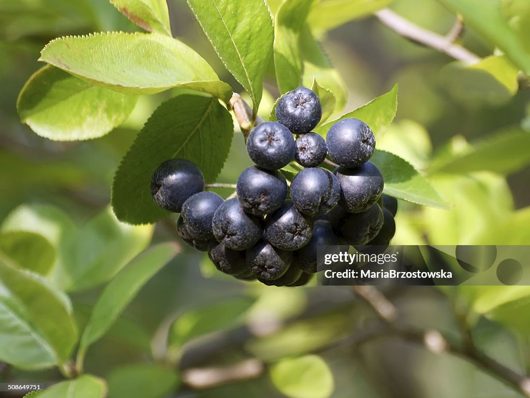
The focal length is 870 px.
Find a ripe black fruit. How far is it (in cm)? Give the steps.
Location: (356, 224)
Edge pixels: (331, 225), (382, 224)
Apparent size = sqrt((382 - 331)**2 + (225 - 224)**2) = 51 px
Real size ~ 1.1 cm
Depth = focal length * real size / apparent size = 870 * 1.1 / 51 = 18.8 cm
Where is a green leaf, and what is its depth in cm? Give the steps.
Location: (134, 64)
Edge pixels: (42, 49), (228, 86)
Apparent size = sqrt((228 - 42)**2 + (86 - 49)**2) = 190 px
Real size ~ 3.7 cm
Depth = focal length * real size / apparent size = 870 * 3.7 / 190 = 16.9 cm
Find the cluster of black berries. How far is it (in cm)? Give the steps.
Location: (265, 202)
Edge pixels: (178, 227), (380, 172)
Apparent size = sqrt((380 - 178)**2 + (227 - 172)**2) = 209 px
Real size ~ 4.2 cm
Depth = focal length * real size / apparent size = 870 * 4.2 / 209 = 17.5 cm
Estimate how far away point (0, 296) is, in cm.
22.0
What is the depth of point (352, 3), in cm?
24.5
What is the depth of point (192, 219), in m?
0.18
